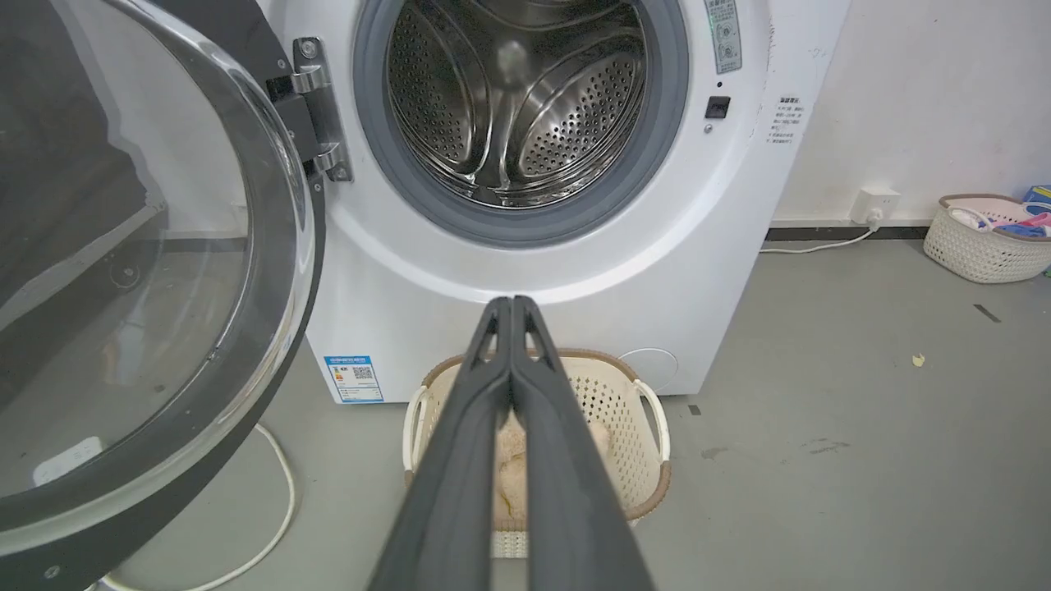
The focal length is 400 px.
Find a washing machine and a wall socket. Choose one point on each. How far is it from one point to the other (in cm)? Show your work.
Washing machine: pixel (421, 198), depth ~ 46.1 cm
Wall socket: pixel (877, 199), depth ~ 100.9 cm
Gap in the image plane ~ 104.7 cm
Depth gap = 100.9 - 46.1 = 54.8 cm
Total distance = sqrt(gap in the image plane**2 + depth gap**2) = sqrt(104.7**2 + 54.8**2) = 118.2 cm
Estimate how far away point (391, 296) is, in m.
0.519
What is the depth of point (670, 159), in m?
0.445
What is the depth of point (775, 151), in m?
0.422
